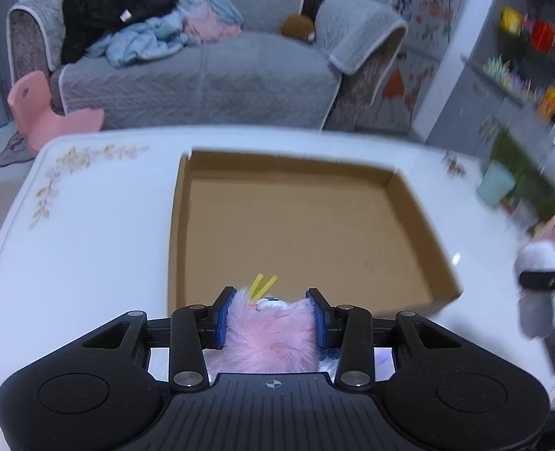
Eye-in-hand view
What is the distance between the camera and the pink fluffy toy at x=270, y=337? Estimated at 11.7 cm.
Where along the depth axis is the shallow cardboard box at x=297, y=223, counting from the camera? Its depth is about 34.8 cm.
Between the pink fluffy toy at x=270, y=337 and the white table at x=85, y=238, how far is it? About 28.3 cm, straight-line.
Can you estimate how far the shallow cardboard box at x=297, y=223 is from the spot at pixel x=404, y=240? About 15.8 cm.
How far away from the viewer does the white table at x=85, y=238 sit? Estimated at 28.1 cm.
